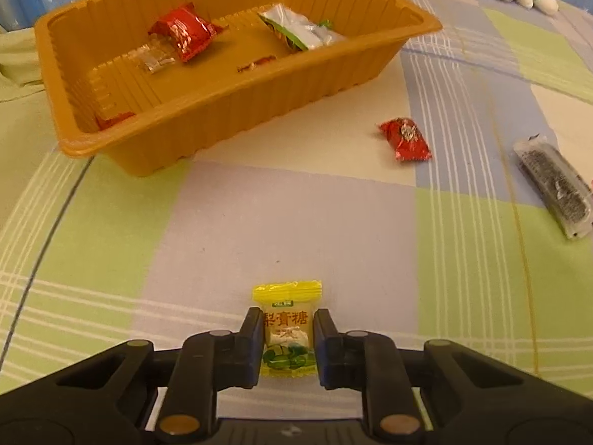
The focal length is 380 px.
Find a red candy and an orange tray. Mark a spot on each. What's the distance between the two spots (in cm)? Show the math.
Red candy: at (405, 139), depth ~ 23.5 cm
Orange tray: at (219, 118), depth ~ 21.8 cm
Gap across the image ~ 11.8 cm
Depth gap = 23.5 - 21.8 = 1.7 cm
Total distance = sqrt(gap across the image**2 + depth gap**2) = sqrt(11.8**2 + 1.7**2) = 11.9 cm
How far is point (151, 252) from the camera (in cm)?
20.1
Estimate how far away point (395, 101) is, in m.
0.280
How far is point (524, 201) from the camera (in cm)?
23.3
